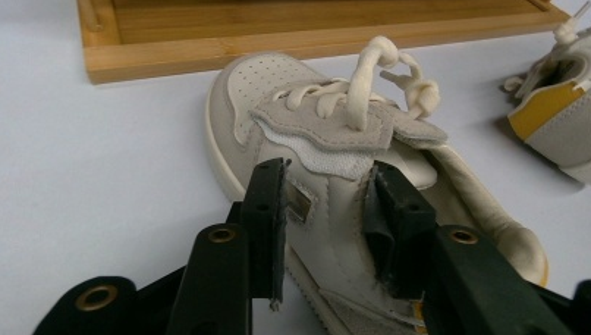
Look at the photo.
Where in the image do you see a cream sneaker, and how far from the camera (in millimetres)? (280, 88), 148 millimetres
